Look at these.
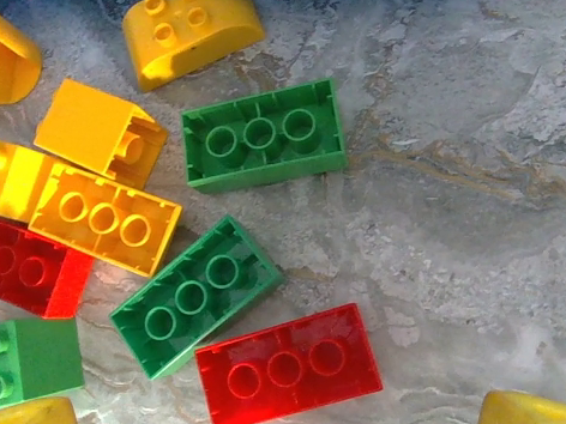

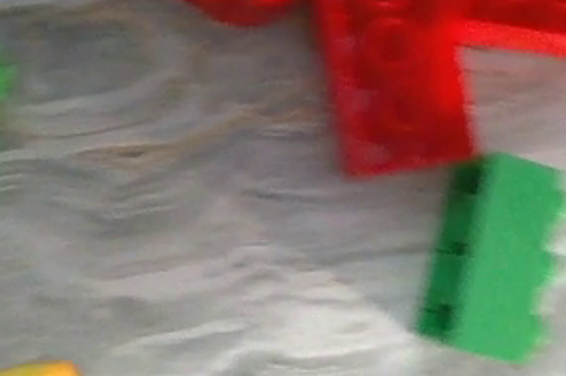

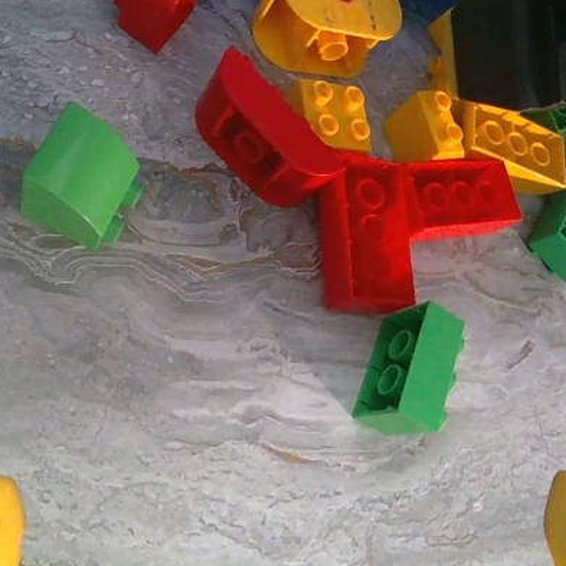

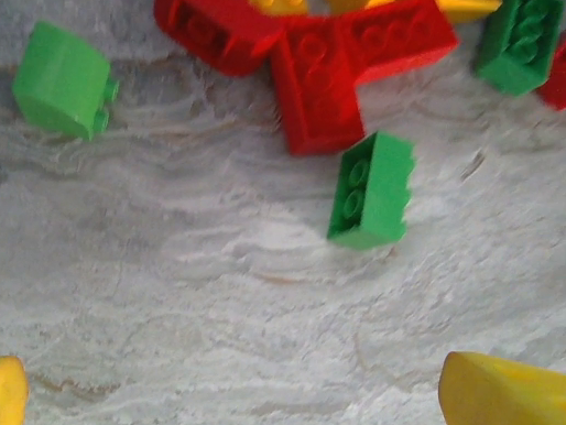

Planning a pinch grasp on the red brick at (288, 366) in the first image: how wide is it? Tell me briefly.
3 cm
